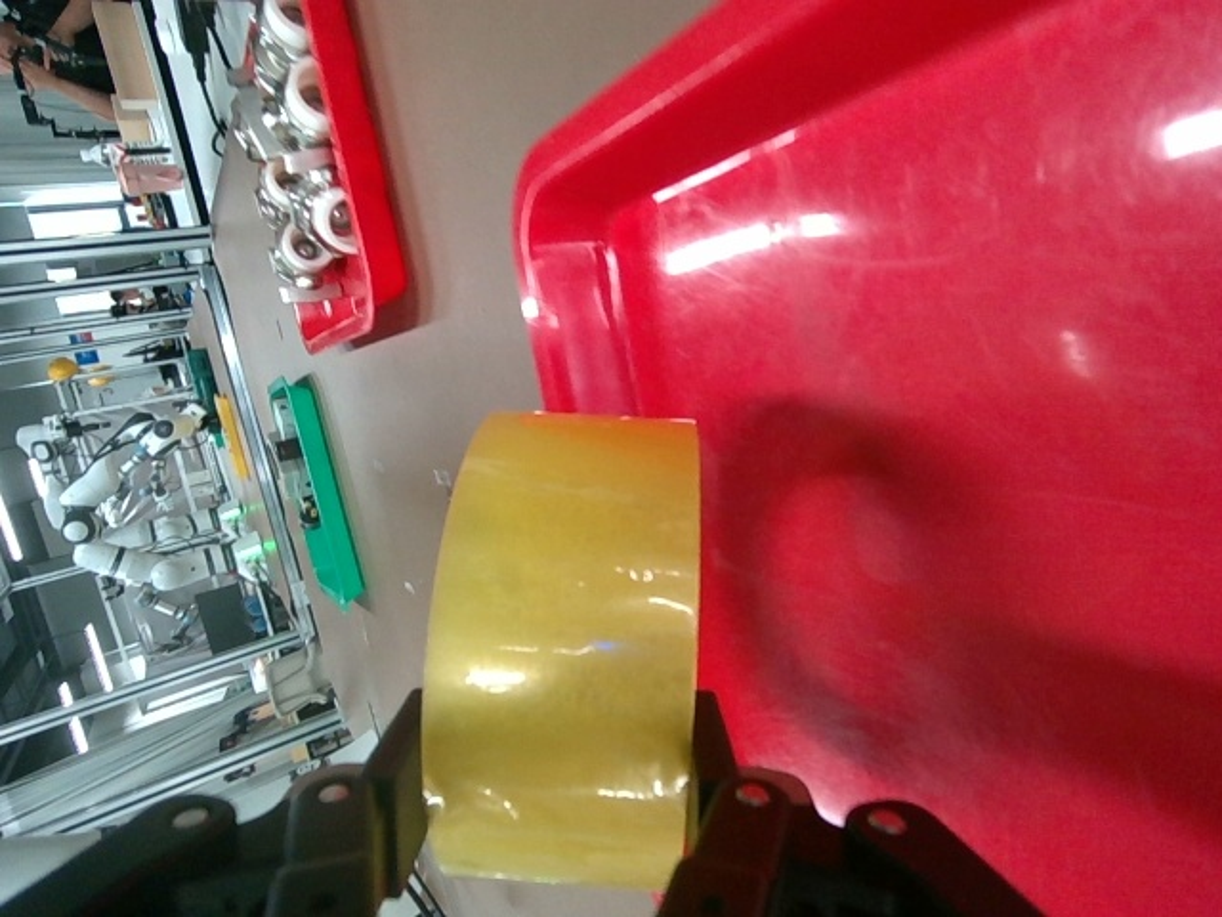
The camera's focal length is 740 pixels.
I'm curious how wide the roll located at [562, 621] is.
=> 50 mm
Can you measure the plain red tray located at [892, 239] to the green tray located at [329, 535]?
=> 960 mm
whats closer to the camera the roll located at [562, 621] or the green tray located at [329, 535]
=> the roll
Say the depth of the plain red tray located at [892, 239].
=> 171 mm
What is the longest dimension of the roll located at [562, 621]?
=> 95 mm
